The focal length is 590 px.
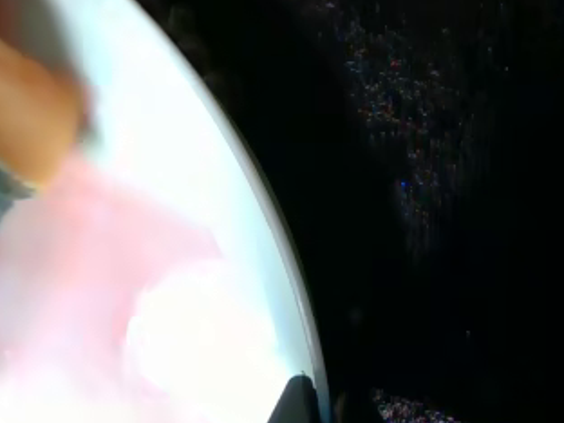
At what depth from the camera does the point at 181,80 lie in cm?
10.4

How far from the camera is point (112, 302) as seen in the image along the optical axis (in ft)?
0.391

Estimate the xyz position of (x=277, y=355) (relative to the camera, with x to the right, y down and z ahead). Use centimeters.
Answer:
(-0.1, 2.6, 10.7)

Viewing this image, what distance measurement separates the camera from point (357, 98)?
0.327 feet

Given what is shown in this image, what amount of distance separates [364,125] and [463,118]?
1.7cm

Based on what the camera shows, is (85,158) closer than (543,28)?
No

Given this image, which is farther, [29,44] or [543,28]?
[29,44]

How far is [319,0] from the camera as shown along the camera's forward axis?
0.099m

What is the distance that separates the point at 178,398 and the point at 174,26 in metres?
0.072

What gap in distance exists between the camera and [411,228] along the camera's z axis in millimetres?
100

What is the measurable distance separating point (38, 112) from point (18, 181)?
12mm

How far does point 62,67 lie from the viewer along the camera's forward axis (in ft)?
0.363

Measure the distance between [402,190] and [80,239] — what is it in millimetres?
64

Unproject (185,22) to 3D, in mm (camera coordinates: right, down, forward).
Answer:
(-17, -34, 107)

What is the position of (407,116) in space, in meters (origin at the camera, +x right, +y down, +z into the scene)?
(0.021, -0.016, 0.097)

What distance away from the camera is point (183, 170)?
4.23 inches

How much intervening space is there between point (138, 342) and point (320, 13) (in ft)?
0.237

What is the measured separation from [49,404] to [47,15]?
0.267 feet

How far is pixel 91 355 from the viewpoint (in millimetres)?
124

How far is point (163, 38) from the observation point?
0.343 feet
